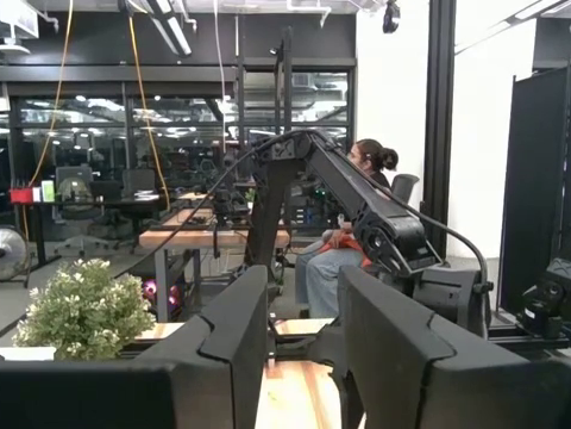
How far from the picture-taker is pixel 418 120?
3806mm

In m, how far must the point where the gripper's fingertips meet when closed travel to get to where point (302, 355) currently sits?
0.668

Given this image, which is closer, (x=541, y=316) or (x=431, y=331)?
(x=431, y=331)

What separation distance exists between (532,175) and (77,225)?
4.127 m

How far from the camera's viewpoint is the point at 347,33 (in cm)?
437.2

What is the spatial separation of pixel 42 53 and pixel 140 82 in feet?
3.614

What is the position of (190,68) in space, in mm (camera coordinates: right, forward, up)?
(-1047, 4205, 1602)

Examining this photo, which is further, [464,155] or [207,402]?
[464,155]

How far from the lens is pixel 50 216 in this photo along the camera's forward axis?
396.6 cm

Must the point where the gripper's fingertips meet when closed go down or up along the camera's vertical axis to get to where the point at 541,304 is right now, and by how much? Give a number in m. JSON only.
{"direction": "down", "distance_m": 0.157}

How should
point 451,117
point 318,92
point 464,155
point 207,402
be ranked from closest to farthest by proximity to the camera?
1. point 207,402
2. point 451,117
3. point 464,155
4. point 318,92

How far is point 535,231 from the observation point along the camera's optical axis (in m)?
2.503

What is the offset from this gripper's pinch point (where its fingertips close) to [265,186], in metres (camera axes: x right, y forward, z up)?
(-0.037, 0.493, 0.064)

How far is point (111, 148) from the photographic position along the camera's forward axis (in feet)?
13.877

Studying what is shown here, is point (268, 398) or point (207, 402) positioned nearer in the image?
point (207, 402)

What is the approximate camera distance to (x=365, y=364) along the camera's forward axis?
0.279 ft

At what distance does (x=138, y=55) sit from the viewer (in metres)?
4.115

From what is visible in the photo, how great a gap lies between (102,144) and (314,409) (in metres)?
4.323

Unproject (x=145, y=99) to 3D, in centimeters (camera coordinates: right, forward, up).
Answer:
(-154.9, 419.5, 126.7)

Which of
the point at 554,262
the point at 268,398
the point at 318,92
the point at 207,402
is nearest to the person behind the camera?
the point at 207,402

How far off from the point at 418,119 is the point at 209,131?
220.1 cm

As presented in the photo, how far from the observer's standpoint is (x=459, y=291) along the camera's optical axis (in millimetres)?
374

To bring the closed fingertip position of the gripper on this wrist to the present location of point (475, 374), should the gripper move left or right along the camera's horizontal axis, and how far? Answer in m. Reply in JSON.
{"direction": "right", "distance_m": 0.018}

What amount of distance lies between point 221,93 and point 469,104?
250.1 cm

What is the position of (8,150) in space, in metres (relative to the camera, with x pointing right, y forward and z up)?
(-3.036, 4.071, 0.698)

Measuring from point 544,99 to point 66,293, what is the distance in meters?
2.791

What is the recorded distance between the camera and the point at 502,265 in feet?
9.182
